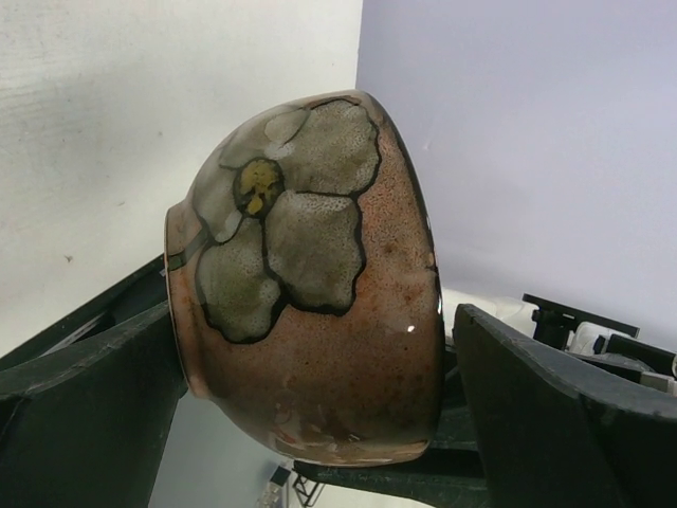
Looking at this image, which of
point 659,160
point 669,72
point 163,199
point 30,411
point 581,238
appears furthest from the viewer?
point 581,238

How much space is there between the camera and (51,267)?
0.276 meters

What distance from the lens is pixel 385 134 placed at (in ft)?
0.384

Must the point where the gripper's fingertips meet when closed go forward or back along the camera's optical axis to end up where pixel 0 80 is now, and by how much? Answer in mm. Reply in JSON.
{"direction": "forward", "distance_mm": 71}

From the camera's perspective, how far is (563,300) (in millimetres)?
725

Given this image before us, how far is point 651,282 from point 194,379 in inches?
28.37

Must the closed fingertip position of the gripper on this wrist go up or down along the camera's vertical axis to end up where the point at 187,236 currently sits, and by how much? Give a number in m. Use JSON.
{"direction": "up", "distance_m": 0.024}

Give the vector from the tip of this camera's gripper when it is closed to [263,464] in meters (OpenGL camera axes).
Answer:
(-0.117, -0.325, -0.594)

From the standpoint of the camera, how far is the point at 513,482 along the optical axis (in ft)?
0.320

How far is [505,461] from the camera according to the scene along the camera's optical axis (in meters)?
0.102

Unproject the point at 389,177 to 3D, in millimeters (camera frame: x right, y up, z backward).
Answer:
(13, 19, -112)

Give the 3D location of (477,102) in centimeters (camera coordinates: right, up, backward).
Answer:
(18.9, 20.7, -62.4)

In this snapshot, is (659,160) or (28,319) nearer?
(28,319)

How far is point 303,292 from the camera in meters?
0.110

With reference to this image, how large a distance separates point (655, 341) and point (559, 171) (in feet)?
1.067

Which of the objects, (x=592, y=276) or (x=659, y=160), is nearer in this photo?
(x=659, y=160)

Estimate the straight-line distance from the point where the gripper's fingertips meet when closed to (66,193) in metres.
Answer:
0.206

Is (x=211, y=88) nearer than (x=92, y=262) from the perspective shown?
No

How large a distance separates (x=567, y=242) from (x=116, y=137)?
24.24 inches

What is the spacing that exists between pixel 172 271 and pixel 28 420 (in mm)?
59

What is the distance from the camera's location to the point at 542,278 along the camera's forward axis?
2.352 feet

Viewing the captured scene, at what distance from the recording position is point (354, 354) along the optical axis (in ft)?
0.356

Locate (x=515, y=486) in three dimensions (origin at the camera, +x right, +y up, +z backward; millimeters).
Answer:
(38, -49, -96)

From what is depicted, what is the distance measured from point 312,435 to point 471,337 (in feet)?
0.169

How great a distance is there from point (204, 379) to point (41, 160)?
19.9cm

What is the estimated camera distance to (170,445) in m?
0.460

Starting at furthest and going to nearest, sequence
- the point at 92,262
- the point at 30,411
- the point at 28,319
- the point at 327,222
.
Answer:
the point at 92,262
the point at 28,319
the point at 327,222
the point at 30,411
